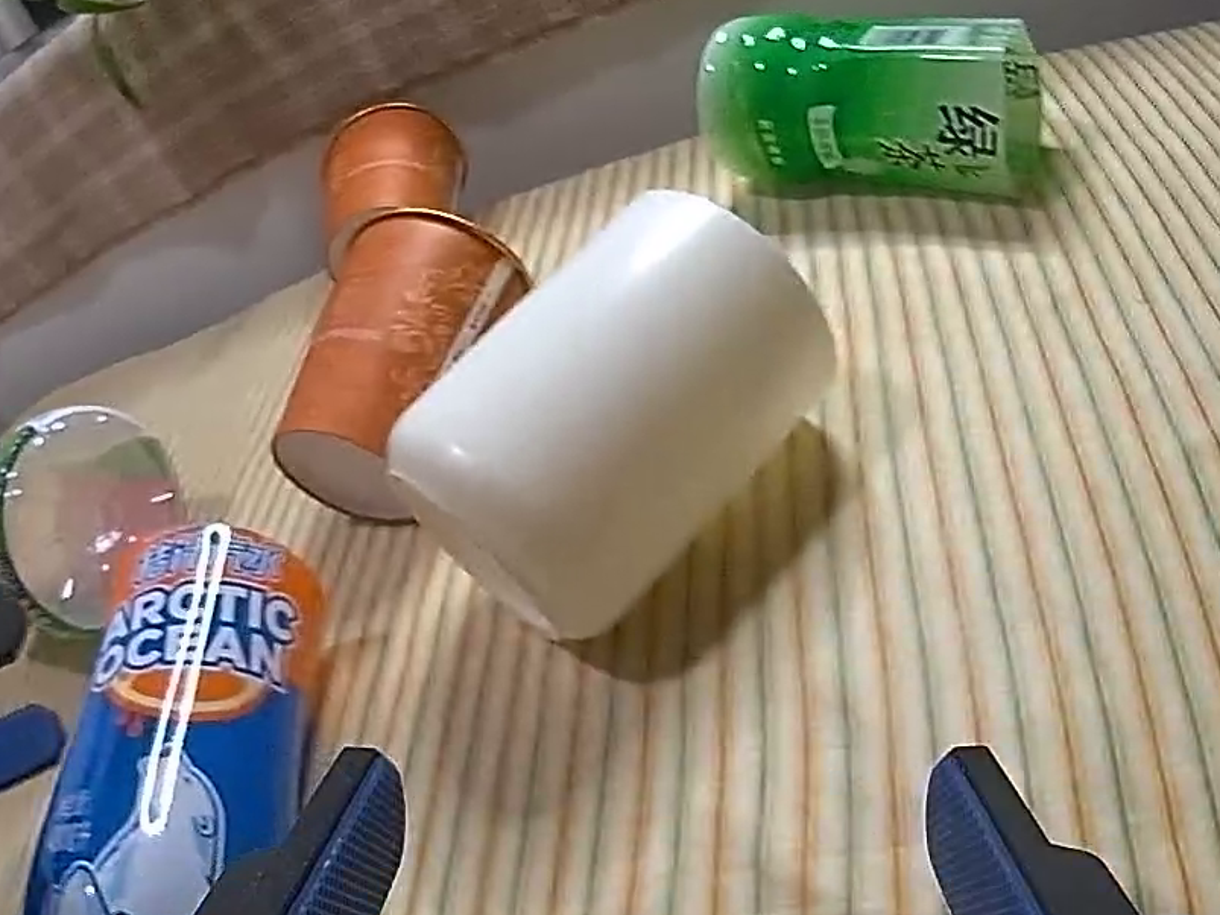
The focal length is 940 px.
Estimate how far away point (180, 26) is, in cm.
38.7
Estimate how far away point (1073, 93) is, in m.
0.329
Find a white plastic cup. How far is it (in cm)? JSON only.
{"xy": [637, 388], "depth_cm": 19.9}
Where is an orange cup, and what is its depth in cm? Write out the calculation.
Pixel: (426, 277)
Edge pixels: (321, 501), (463, 217)
Size in the image = sqrt((463 - 321)^2 + (501 - 217)^2) = 318 px
True size: about 10.2 cm
Depth = focal length * true size / size in the image = 940 * 10.2 / 318 = 30.2 cm
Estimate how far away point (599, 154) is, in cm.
44.7
